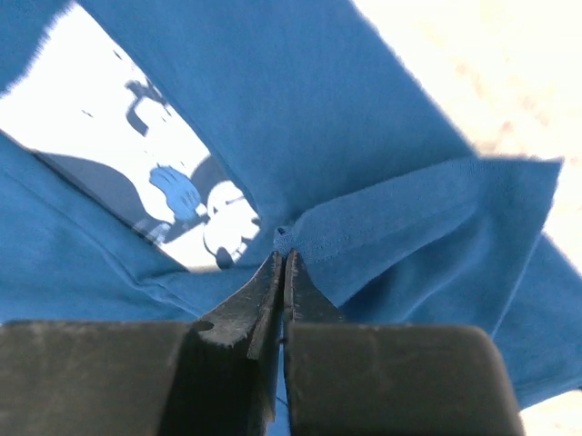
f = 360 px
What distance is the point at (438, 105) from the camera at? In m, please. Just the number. 0.18
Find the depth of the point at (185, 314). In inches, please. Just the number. 8
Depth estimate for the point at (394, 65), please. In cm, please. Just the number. 16
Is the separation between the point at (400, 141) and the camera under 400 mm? yes
